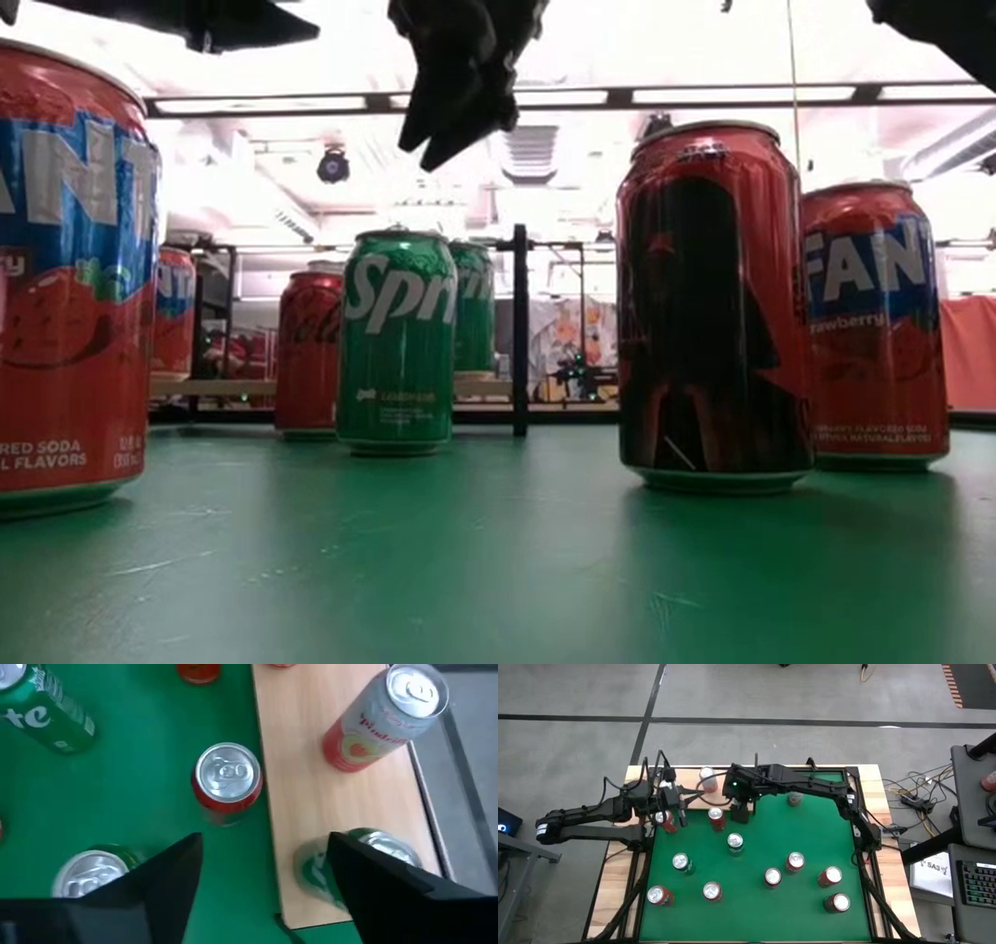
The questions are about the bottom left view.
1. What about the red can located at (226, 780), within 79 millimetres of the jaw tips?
No
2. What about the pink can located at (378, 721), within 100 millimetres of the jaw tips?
No
